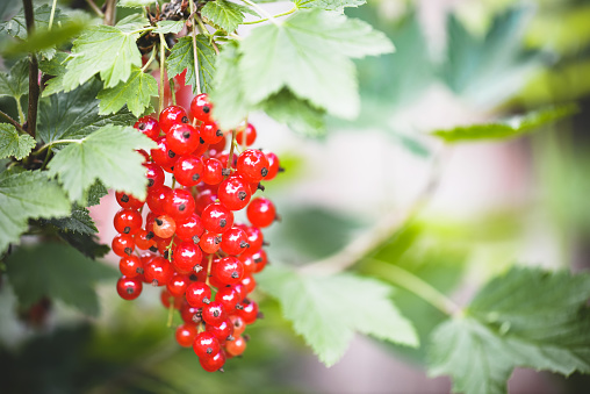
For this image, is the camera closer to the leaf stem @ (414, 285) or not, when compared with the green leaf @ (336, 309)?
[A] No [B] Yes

A

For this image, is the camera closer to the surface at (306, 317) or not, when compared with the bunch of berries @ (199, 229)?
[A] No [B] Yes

A

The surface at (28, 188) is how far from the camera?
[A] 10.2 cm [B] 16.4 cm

B

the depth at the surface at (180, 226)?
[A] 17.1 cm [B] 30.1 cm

A

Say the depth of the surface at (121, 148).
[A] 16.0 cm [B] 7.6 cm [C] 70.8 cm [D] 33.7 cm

A

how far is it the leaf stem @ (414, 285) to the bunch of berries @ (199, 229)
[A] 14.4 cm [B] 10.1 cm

A

